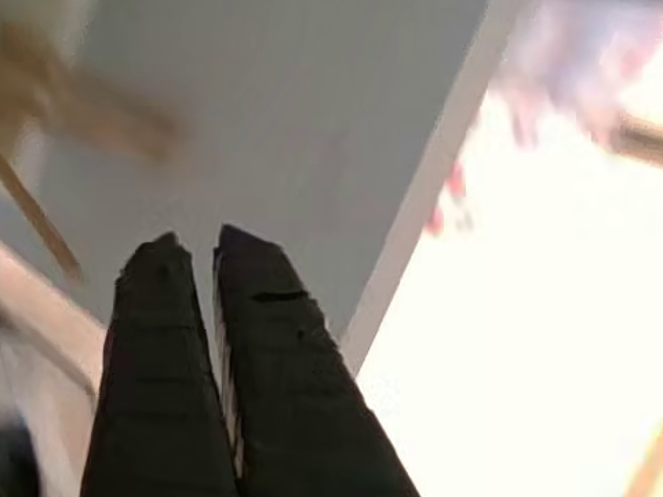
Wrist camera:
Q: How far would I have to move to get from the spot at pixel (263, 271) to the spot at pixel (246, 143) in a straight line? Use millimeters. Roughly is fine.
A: 232 millimetres
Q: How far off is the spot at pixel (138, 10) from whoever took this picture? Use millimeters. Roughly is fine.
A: 390 millimetres
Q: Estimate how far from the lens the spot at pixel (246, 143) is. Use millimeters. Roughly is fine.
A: 344 millimetres
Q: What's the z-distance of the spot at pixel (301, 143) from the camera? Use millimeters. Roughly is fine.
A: 325 millimetres
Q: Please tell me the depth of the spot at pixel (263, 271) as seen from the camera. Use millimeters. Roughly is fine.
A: 117 millimetres
